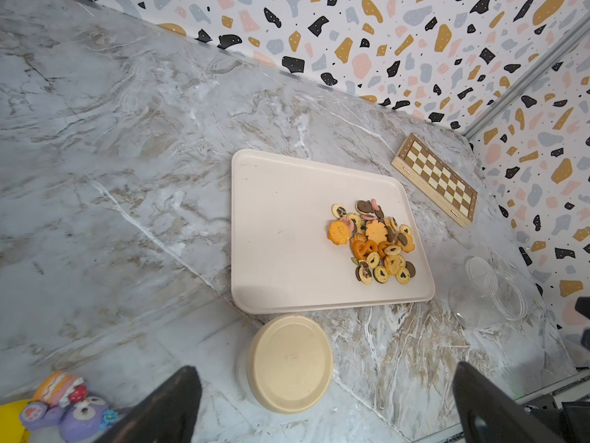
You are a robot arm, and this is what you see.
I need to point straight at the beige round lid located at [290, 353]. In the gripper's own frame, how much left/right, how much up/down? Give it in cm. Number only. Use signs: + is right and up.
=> (-3.5, -11.5)
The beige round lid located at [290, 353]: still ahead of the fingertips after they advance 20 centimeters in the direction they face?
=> no
